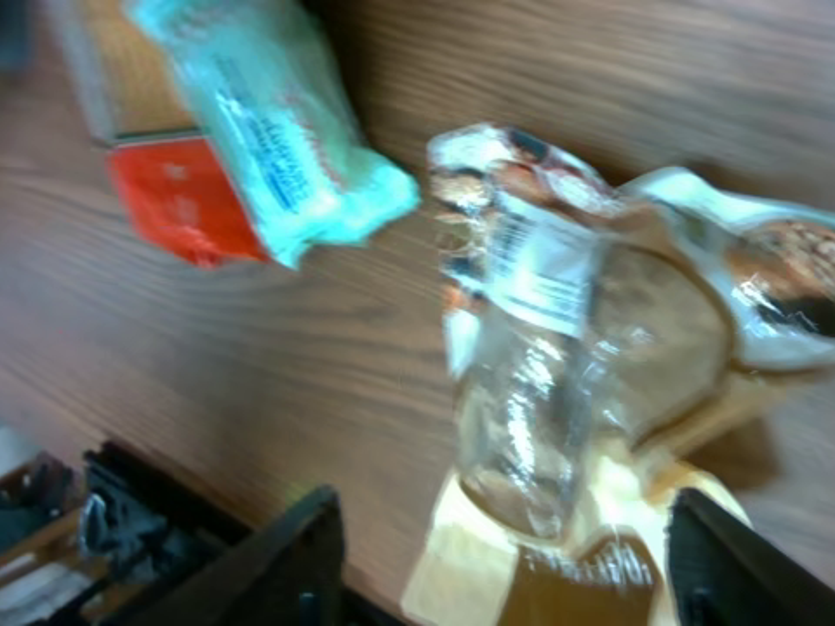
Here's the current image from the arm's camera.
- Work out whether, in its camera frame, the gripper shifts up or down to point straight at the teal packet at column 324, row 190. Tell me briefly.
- Should be up.
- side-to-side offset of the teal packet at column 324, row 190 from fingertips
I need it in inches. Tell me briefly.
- 2.8 inches to the left or so.
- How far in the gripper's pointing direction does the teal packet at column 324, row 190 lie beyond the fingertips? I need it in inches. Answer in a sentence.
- I'd say 5.8 inches.
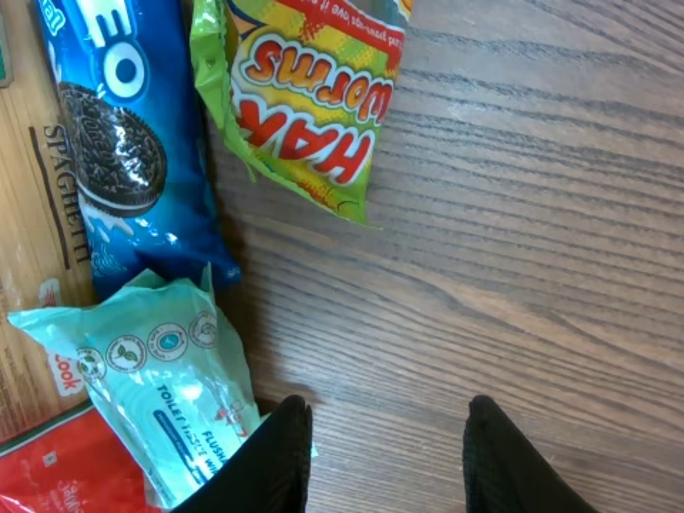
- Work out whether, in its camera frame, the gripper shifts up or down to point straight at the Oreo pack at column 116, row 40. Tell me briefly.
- Should be up.
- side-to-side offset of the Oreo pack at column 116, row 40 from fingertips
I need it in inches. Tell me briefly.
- 3.4 inches to the left or so.
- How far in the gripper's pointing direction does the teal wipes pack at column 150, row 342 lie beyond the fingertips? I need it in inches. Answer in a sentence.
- I'd say 2.8 inches.
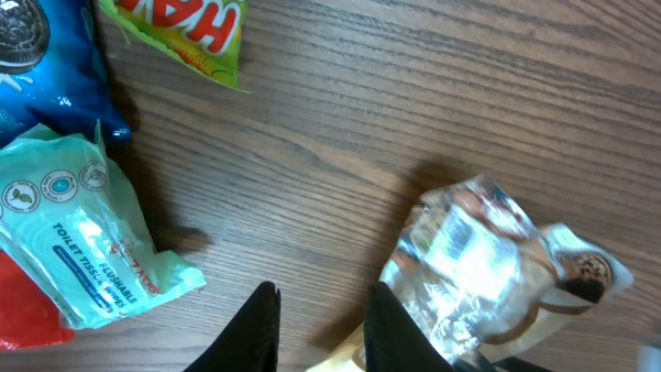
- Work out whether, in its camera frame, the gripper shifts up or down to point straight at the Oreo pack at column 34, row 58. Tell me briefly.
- Should be up.
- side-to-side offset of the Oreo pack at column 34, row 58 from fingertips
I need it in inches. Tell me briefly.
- 4.5 inches to the left or so.
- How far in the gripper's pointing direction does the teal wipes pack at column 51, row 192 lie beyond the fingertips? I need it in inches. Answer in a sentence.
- I'd say 2.5 inches.
